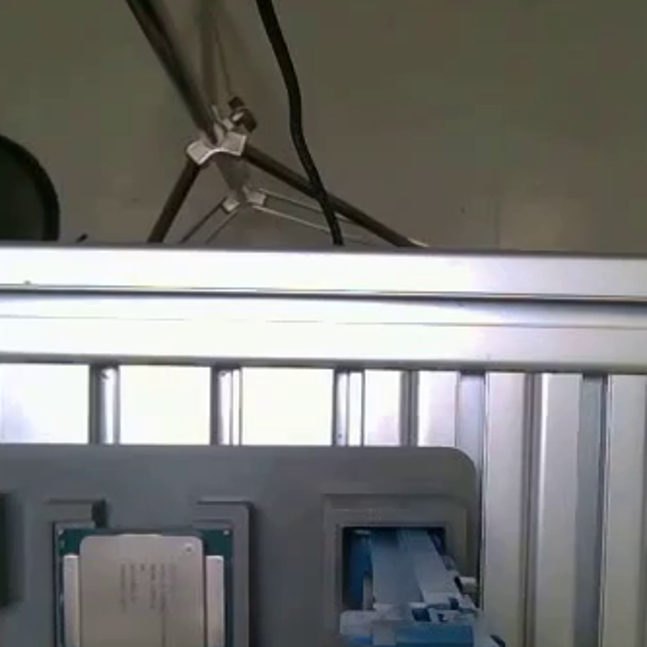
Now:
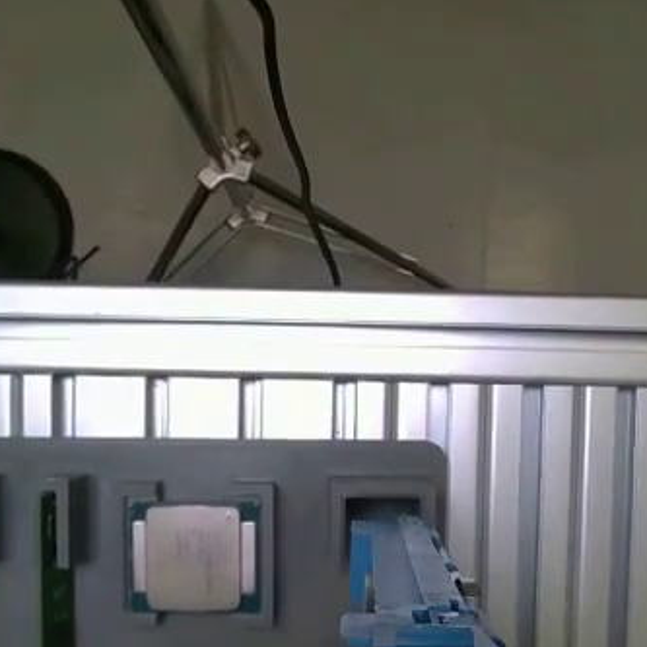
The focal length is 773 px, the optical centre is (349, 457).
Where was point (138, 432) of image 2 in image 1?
[81, 437]
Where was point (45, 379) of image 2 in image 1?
out of view
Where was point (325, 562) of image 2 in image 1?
[318, 607]
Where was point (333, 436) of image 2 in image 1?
[332, 442]
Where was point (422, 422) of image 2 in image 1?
[450, 425]
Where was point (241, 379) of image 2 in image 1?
[214, 368]
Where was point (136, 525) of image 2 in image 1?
[68, 560]
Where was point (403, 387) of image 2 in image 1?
[424, 378]
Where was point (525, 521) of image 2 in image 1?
[578, 552]
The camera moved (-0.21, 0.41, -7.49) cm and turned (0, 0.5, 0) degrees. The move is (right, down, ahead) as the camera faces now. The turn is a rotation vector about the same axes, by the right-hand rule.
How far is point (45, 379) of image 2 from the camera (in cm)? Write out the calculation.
In image 1: out of view, so can't triangulate
Estimated depth: about 32.3 cm
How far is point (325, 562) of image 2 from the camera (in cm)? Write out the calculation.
In image 1: (318, 607)
Lens distortion: small
Without the rotation = (318, 607) rotated by (0, -0.5, 0) degrees = (311, 607)
Parallax in y = 607 - 562 = 45 px
Pixels from centre = 607 - 457 = 150 px
Depth = (focal length * move down - pixels from centre * move ahead) / parallax = (773 * 0.41 - 150 * (-7.49)) / 45 = (316.93 - (-1123.5)) / 45 = 1440.43 / 45 = 32.0 cm
